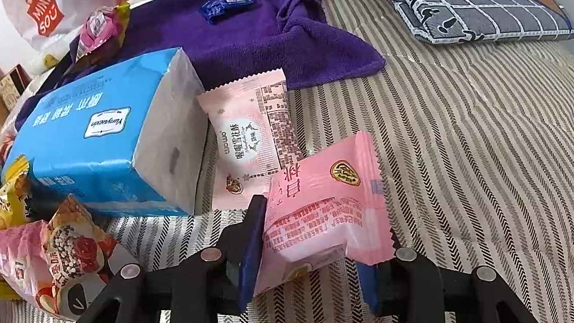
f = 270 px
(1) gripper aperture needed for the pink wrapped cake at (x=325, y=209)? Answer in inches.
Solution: 1.7 in
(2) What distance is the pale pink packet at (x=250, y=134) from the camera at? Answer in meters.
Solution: 0.145 m
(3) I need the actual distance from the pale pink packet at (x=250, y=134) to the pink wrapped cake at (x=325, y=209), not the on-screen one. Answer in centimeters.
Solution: 7.5 cm
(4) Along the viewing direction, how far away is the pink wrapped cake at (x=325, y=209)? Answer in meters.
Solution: 0.083 m
